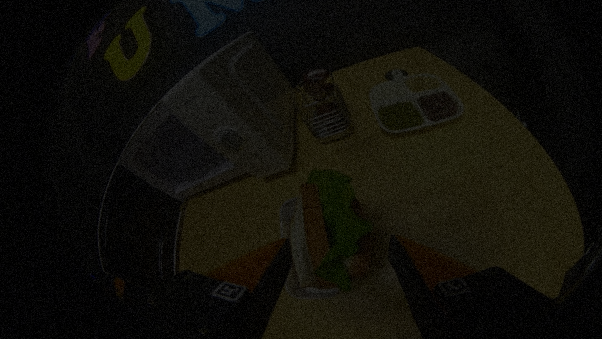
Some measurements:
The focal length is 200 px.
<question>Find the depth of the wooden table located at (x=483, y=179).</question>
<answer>6.9 in</answer>
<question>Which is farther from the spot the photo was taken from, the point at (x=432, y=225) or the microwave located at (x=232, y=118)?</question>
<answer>the microwave located at (x=232, y=118)</answer>
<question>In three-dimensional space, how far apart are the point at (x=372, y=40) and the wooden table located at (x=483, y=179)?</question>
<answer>19.5 in</answer>
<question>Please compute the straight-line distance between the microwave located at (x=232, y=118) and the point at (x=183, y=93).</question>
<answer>3.3 in</answer>
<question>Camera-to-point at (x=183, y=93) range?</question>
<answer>8.1 in</answer>
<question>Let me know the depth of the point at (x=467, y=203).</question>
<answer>7.0 in</answer>
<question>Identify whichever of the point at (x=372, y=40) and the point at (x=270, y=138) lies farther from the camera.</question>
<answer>the point at (x=372, y=40)</answer>
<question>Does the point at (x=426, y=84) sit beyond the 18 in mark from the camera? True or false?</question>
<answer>false</answer>
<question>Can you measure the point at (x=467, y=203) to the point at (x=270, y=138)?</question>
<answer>12.3 in</answer>
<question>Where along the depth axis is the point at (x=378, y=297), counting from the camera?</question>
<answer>7.1 in</answer>
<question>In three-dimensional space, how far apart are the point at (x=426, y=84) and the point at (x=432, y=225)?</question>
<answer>11.4 in</answer>
